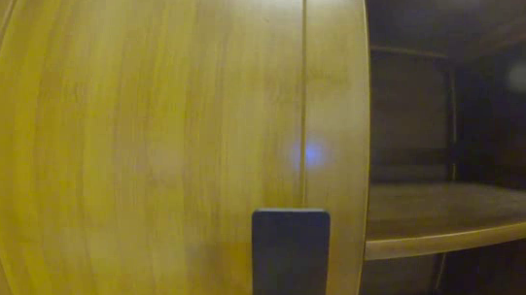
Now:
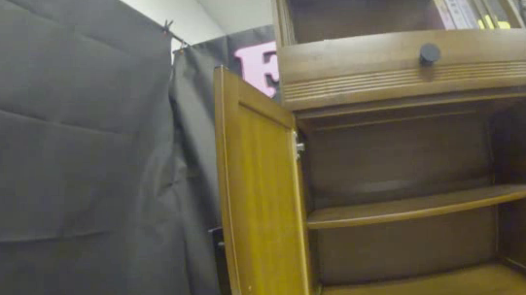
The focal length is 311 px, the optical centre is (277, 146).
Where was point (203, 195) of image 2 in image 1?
hidden
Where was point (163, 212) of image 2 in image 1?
hidden
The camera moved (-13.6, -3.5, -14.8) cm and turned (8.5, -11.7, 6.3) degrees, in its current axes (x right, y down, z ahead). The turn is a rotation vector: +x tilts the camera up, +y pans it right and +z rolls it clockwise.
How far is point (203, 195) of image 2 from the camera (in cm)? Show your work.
In image 1: hidden, so can't triangulate
Estimated depth ≈ 106.4 cm
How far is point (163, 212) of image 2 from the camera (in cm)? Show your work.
In image 1: hidden, so can't triangulate
Estimated depth ≈ 100.9 cm
